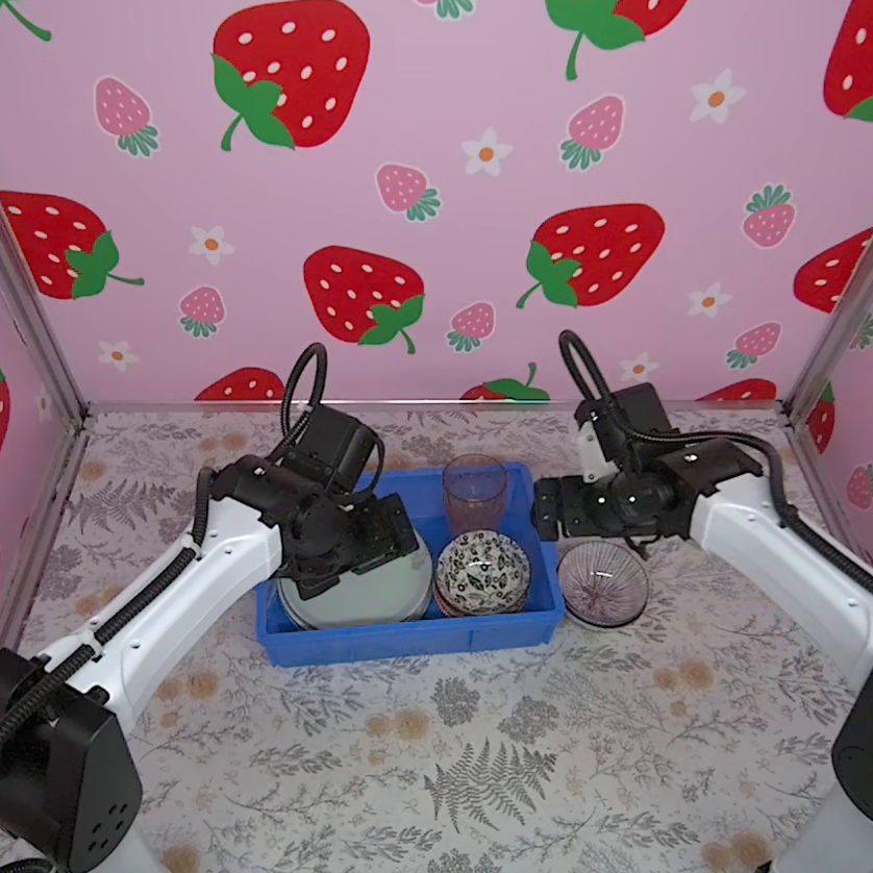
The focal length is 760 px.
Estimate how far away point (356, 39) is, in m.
0.860
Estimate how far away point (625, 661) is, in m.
0.960
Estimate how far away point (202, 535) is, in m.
0.548
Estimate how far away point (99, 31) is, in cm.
85.2
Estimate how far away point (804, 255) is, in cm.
107.2
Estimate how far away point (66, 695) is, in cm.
47.2
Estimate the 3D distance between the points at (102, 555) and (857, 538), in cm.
110.3
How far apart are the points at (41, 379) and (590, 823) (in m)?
1.001
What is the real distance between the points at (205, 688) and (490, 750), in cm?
35.4
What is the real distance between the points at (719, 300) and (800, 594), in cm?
71.7
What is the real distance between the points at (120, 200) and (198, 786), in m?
0.739
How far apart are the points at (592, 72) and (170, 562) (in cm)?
74.4
